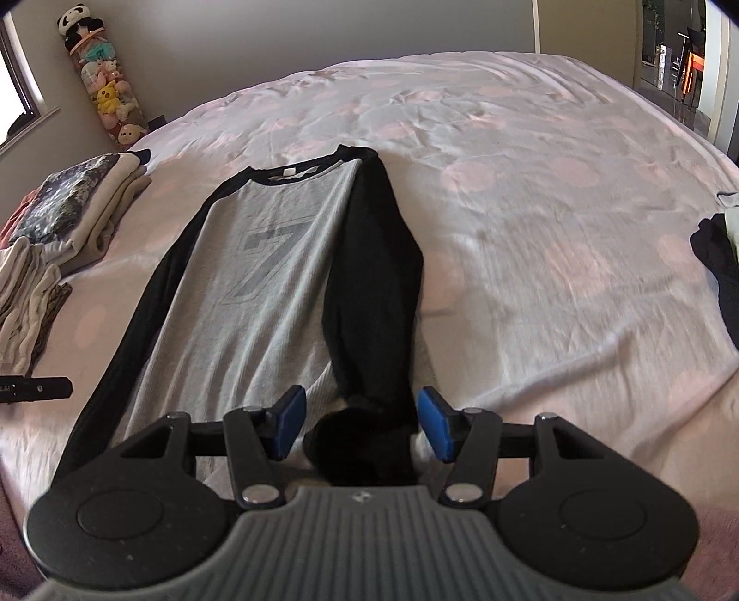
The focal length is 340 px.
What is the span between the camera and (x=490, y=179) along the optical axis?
386 millimetres

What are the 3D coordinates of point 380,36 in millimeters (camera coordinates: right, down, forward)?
(86, -1434, 1390)

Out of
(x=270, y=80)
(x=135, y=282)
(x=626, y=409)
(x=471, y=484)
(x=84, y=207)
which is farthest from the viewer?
(x=270, y=80)

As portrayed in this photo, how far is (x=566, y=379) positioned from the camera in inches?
8.63

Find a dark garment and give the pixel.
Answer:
(716, 259)

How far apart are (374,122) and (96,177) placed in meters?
0.563

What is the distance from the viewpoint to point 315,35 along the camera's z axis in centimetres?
139.4

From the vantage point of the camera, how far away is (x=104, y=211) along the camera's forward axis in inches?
20.07

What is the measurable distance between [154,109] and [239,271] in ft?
7.212

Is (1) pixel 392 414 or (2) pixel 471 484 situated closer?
(2) pixel 471 484

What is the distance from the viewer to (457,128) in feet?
1.581

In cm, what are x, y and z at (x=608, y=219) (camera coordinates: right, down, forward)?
(27.7, -10.4, 31.1)

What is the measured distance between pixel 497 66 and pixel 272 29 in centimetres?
136.1

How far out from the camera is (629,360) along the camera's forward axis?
214mm

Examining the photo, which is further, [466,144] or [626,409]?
[466,144]

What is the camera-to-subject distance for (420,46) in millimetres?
1415

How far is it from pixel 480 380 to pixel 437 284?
9.8cm

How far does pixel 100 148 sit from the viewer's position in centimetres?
153.6
